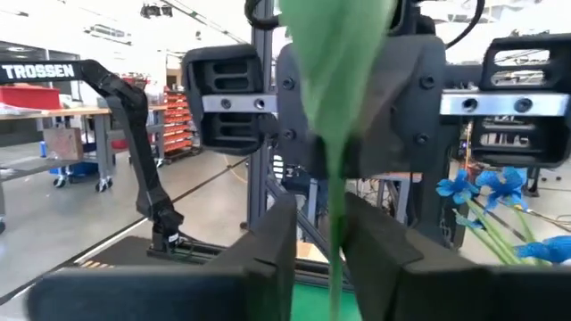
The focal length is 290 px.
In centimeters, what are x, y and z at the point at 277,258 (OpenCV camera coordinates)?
(-0.1, 2.1, 6.2)

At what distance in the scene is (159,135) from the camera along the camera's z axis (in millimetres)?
4079

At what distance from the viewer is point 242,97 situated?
0.16 m

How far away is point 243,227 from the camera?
256.4 centimetres

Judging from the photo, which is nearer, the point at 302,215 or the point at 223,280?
the point at 223,280

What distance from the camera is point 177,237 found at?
678 millimetres

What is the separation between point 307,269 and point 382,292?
0.61 meters

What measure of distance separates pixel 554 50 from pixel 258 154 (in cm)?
51.7

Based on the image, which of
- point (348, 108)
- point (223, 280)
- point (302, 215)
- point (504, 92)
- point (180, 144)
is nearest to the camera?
point (223, 280)

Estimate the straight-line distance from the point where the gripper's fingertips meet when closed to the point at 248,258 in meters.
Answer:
0.05

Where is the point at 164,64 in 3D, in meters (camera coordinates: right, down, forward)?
(-1.885, -1.482, 4.525)

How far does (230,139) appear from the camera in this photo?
6.44 inches

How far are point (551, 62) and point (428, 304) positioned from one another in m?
0.13

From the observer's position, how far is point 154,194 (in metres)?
0.63

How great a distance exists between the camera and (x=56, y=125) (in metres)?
3.06

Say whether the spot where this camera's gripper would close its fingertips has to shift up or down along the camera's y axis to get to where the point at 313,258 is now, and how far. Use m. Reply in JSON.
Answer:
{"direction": "down", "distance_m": 0.216}

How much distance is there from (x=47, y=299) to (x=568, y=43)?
179 mm

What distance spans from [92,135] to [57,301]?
3.90 meters

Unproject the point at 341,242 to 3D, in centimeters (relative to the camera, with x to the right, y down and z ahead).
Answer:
(1.9, 2.8, 9.8)

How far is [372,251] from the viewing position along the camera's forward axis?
0.07 m

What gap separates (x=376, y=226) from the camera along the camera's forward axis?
0.08 metres

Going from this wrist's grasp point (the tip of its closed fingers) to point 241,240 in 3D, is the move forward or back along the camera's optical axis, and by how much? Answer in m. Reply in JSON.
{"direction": "back", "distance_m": 0.041}

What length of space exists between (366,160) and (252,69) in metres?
0.08

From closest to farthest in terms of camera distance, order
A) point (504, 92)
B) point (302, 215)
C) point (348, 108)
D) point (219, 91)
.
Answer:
point (348, 108)
point (504, 92)
point (219, 91)
point (302, 215)

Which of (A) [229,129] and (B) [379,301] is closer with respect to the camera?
(B) [379,301]

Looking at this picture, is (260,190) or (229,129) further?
(260,190)

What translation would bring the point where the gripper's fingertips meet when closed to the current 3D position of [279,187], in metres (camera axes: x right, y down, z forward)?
(-0.021, 0.043, 0.508)
